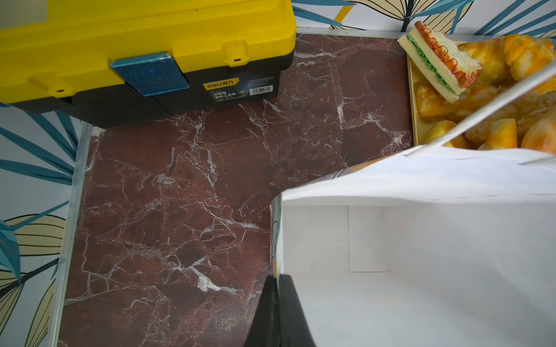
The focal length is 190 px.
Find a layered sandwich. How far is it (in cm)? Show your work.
Position in the image: (446, 65)
Endpoints: (412, 30), (468, 86)
Span in the image = sqrt((468 - 412)^2 + (86 - 30)^2) = 79 px
Real span: about 14.2 cm
Depth = focal length * real span / span in the image = 190 * 14.2 / 79 = 34.2 cm
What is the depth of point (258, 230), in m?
0.34
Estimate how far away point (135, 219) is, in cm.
33.8
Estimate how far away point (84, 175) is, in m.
0.35
